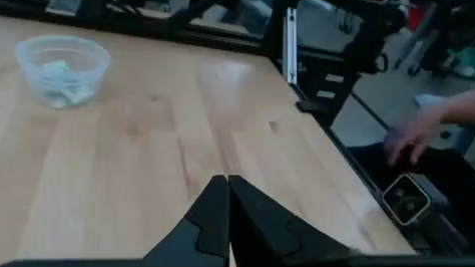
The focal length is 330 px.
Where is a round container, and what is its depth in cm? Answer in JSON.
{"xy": [65, 86], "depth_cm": 37.8}
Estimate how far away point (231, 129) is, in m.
0.440
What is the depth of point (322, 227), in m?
0.333
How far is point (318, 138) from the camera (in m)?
0.473
